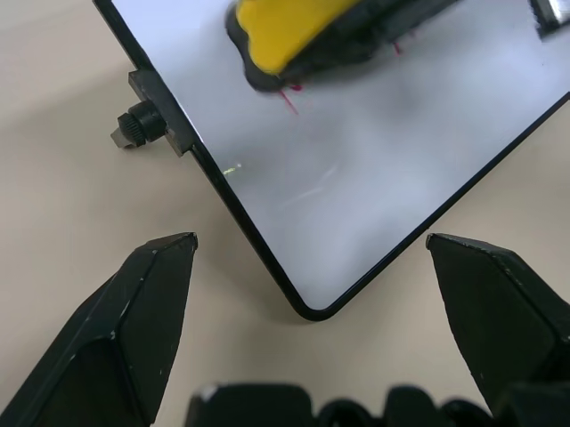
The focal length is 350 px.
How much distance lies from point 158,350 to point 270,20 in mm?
109

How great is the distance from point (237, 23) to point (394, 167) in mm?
86

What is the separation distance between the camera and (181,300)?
0.296ft

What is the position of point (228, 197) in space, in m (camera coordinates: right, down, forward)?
(-0.020, -0.007, 0.127)

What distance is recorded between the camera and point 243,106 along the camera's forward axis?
131mm

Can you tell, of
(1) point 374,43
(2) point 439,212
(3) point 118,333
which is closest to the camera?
(3) point 118,333

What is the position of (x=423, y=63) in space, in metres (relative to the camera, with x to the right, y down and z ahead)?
(0.063, -0.069, 0.158)

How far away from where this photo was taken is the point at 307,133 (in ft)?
0.457

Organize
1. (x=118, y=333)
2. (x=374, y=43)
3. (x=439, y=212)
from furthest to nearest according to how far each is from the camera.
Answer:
(x=439, y=212) > (x=374, y=43) > (x=118, y=333)

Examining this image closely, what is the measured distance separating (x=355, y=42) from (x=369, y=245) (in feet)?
0.251

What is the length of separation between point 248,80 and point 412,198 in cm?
8.6

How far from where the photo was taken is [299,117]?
13.8 cm

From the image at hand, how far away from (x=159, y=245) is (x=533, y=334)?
0.080 metres

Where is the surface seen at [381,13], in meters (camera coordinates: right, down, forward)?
(0.030, -0.064, 0.109)

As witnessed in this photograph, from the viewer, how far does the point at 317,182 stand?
139mm

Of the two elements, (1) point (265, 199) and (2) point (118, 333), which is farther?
(1) point (265, 199)

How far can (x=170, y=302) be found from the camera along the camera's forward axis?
0.264ft

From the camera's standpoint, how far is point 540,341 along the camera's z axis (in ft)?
0.204

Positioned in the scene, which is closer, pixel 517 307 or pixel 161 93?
pixel 517 307

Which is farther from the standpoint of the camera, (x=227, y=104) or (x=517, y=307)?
(x=227, y=104)

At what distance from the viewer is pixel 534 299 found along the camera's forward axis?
0.065 m

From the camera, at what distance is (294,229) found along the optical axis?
0.439 feet

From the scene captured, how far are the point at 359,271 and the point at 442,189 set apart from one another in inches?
2.34
